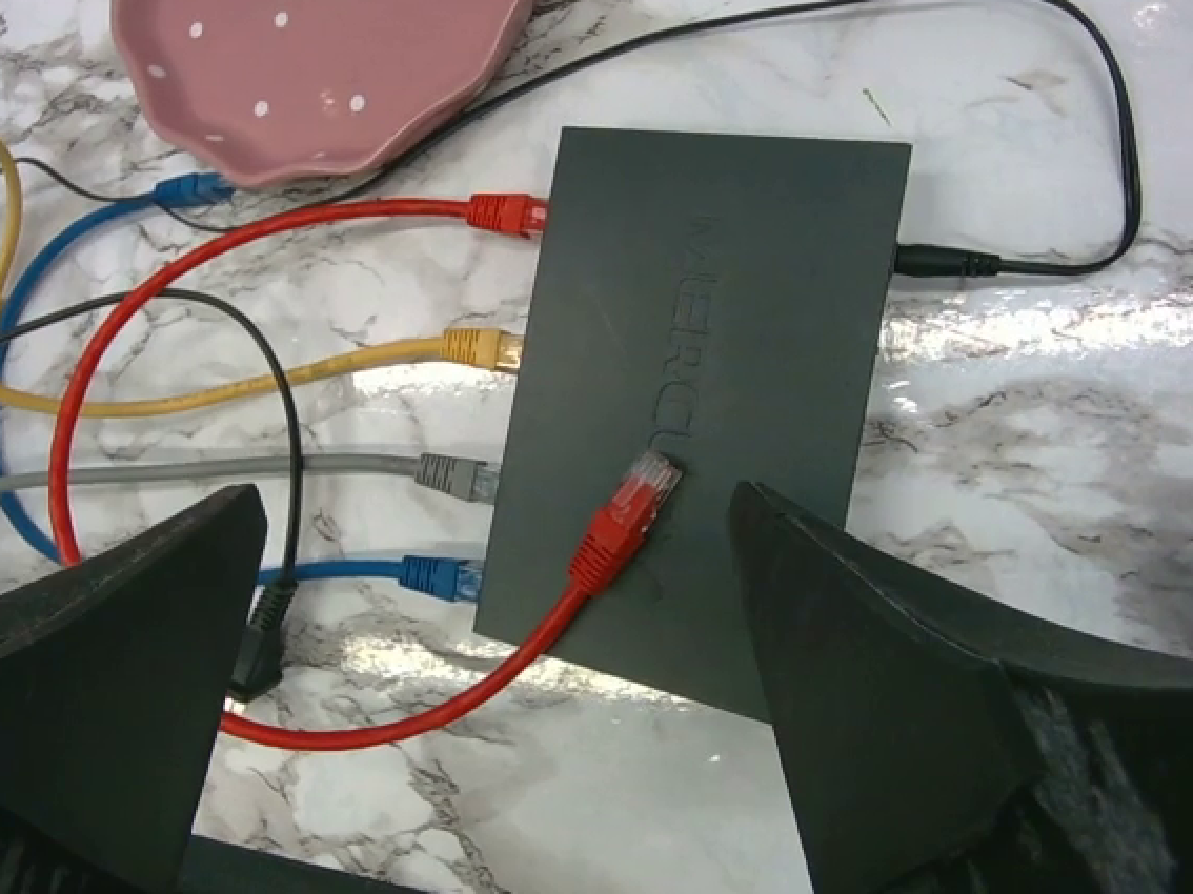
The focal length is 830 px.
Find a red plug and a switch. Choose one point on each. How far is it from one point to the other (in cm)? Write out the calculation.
Red plug: pixel (506, 213), depth ≈ 26.6 cm
Switch: pixel (710, 390), depth ≈ 22.9 cm
Offset in the image plane ≈ 8.1 cm
Depth offset = 26.6 - 22.9 = 3.7 cm
Total distance = sqrt(offset in the image plane^2 + depth offset^2) = sqrt(8.1^2 + 3.7^2) = 8.9 cm
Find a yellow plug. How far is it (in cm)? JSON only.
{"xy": [478, 350], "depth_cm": 26.8}
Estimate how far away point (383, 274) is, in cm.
30.2
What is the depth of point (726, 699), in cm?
22.2
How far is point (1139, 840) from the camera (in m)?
0.06
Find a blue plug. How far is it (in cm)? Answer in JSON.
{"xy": [442, 573], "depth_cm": 26.7}
